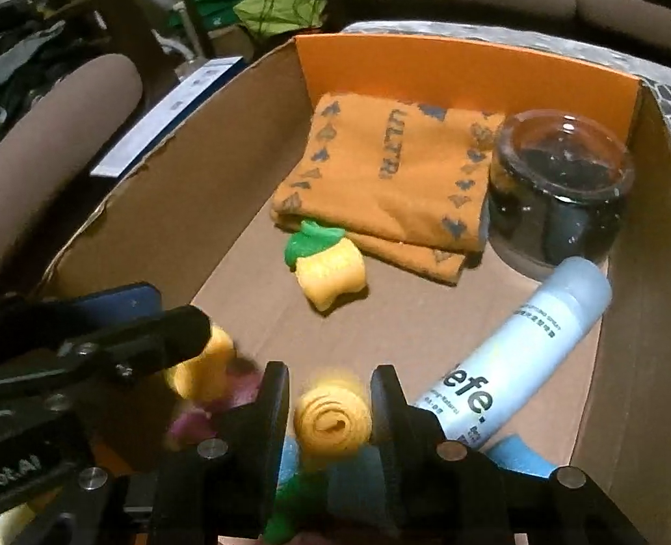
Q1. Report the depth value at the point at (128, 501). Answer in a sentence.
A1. The photo places the point at (128, 501) at a depth of 6.2 cm.

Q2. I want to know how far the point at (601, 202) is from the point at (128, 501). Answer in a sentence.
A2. Taking depth into account, the point at (601, 202) and the point at (128, 501) are 20.5 cm apart.

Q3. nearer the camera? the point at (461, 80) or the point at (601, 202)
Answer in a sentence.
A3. The nearer to the camera, of the point at (461, 80) and the point at (601, 202), is the point at (601, 202).

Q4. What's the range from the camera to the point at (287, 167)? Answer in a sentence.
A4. Seen from the camera, the point at (287, 167) lies at a depth of 28.8 cm.

